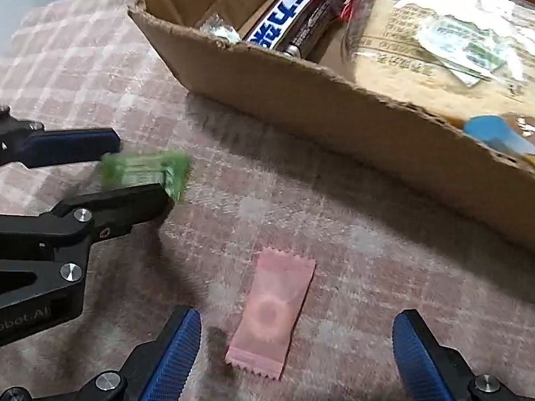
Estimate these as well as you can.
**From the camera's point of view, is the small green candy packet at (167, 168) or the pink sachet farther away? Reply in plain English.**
The small green candy packet is the farther one.

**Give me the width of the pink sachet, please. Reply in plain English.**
The pink sachet: about 0.020 metres.

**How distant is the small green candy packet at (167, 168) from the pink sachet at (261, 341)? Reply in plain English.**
0.090 metres

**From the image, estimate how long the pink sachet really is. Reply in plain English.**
Somewhere around 0.048 metres.

